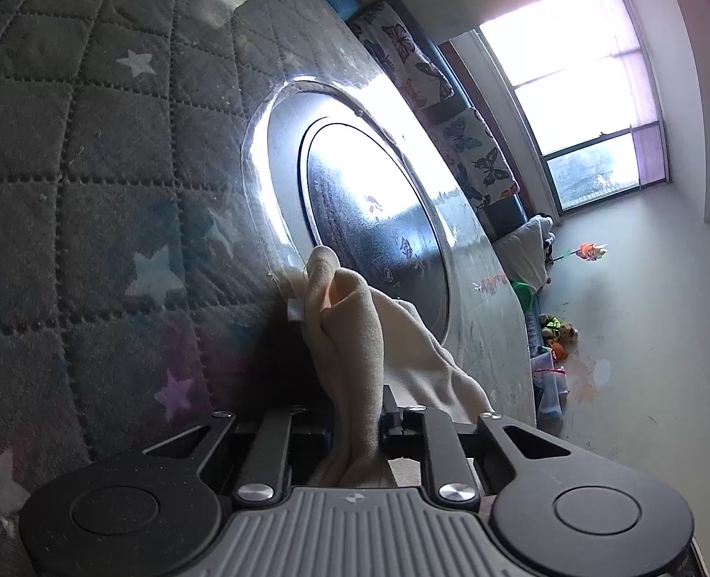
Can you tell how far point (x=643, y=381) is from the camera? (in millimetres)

Estimated at 1610 millimetres.

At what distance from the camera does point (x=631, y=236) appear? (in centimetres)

I'd estimate 223.8 centimetres.

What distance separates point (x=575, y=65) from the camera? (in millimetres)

It's roughly 1834 millimetres from the lens.

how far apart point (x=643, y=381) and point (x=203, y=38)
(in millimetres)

The distance is about 2579 millimetres.

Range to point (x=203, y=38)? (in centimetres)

16.4 centimetres.

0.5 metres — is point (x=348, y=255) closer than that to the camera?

Yep

